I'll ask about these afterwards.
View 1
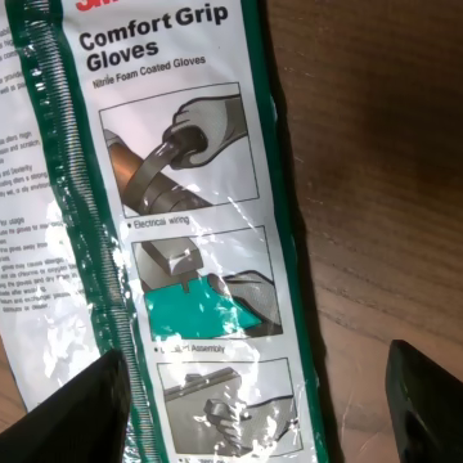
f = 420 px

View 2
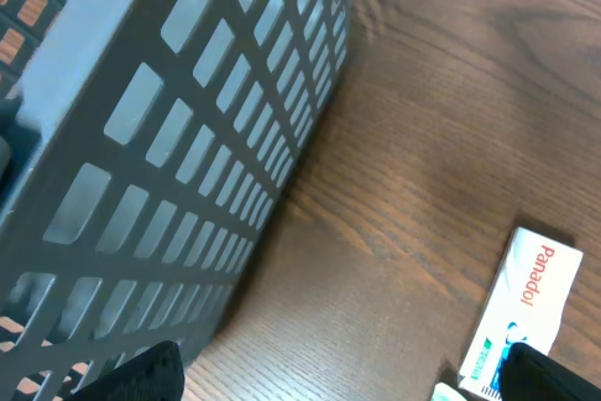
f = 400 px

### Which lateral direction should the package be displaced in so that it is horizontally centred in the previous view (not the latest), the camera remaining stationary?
right

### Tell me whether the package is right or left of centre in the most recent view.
right

